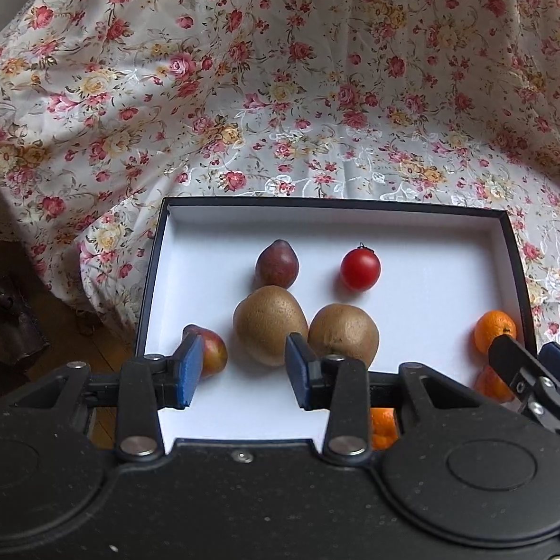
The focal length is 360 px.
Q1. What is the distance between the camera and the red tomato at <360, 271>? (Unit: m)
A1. about 0.271 m

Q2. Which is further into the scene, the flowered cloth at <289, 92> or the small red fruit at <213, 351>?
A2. the flowered cloth

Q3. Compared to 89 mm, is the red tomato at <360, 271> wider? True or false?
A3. false

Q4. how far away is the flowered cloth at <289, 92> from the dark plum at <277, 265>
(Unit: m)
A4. about 0.228 m

